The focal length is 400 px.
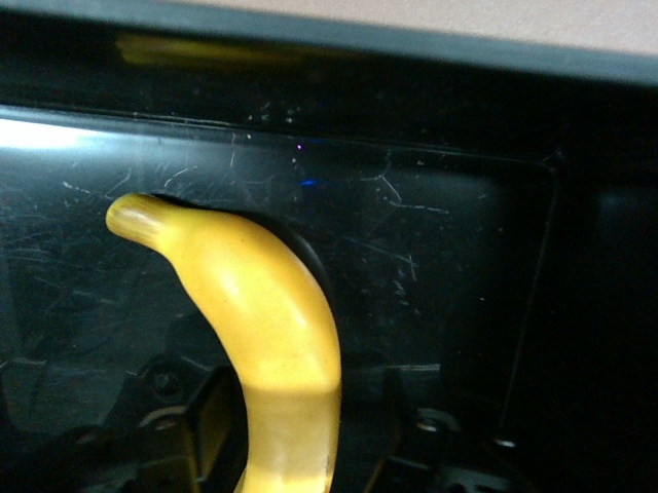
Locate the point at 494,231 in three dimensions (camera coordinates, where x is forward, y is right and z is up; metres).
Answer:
(0.155, 0.063, 0.008)

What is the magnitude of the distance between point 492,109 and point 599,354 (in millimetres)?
90

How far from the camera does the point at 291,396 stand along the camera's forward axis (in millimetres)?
126

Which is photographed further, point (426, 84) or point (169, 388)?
point (169, 388)

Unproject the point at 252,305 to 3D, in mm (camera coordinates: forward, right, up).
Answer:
(124, -25, -17)

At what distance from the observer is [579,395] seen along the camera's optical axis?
0.14 m

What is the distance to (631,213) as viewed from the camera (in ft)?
0.40

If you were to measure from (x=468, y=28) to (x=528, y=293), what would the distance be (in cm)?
10.3

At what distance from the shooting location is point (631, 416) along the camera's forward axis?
0.394ft

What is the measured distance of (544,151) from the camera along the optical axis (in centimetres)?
14.5

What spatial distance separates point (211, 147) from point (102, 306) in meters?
0.08

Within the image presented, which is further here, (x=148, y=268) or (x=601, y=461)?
(x=148, y=268)

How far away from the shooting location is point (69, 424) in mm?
174

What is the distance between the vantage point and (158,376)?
16.9 centimetres

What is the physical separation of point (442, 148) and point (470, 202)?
2.4 cm

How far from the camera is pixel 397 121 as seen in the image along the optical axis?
127mm

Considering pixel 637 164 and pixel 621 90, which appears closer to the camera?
pixel 621 90

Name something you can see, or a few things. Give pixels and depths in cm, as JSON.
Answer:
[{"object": "banana", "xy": [262, 340], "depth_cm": 12.4}]
